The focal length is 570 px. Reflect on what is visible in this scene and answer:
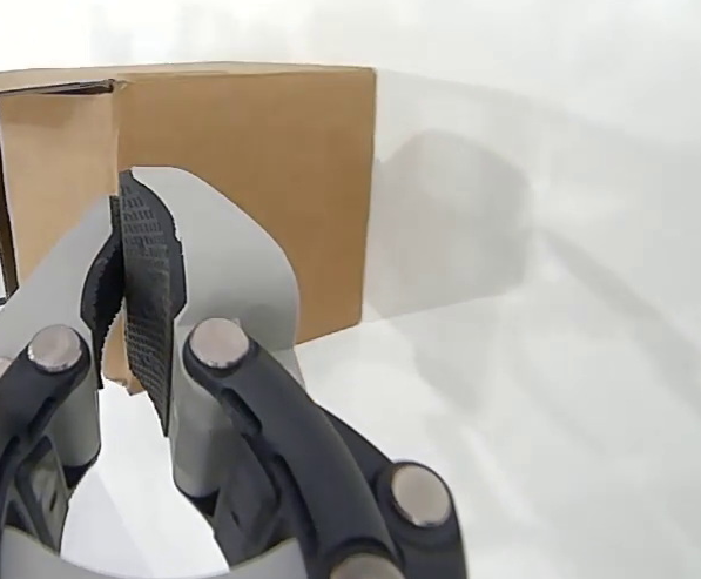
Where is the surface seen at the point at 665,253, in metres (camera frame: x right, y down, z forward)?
(0.060, -0.008, 0.129)

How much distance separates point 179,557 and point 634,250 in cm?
32.5

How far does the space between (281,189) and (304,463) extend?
0.099 metres

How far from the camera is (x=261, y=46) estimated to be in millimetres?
196

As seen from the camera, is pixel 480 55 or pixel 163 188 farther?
pixel 480 55

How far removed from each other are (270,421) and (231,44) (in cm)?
17.7

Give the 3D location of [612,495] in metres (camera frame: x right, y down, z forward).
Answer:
(0.056, 0.045, 0.150)

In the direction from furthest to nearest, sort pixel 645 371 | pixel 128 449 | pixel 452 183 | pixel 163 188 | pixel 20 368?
pixel 128 449
pixel 452 183
pixel 645 371
pixel 163 188
pixel 20 368

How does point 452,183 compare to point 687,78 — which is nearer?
point 687,78

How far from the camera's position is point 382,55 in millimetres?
163

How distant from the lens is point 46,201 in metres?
0.152

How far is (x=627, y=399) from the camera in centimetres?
14.3

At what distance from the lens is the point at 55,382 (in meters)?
0.073

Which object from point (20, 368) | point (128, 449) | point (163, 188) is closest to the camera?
point (20, 368)

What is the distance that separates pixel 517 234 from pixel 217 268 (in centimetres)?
8.7

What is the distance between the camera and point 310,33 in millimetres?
178

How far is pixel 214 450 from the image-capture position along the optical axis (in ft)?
0.273

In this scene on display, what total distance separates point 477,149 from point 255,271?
3.25 inches

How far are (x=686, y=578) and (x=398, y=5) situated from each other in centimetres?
14.6

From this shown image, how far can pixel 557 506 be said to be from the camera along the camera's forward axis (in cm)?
16.1

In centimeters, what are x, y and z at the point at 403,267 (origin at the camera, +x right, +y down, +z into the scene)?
(1.4, -0.7, 17.8)

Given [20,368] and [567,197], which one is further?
[567,197]

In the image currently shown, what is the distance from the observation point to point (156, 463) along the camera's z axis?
354mm
